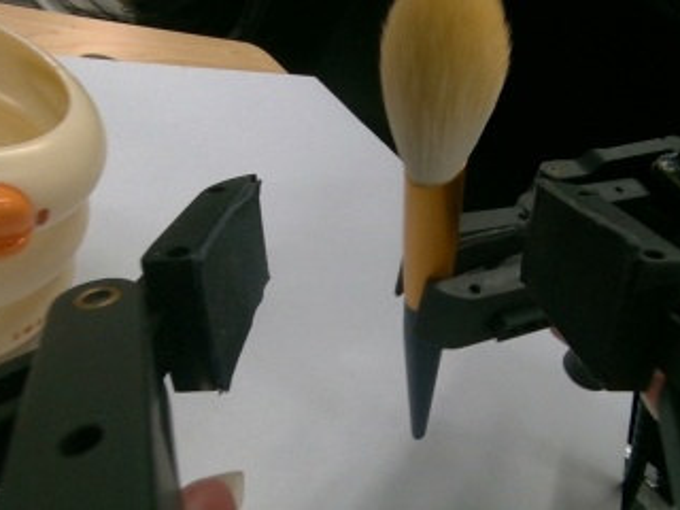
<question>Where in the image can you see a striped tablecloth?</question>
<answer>can't see any striped tablecloth</answer>
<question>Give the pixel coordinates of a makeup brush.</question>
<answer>(436, 200)</answer>
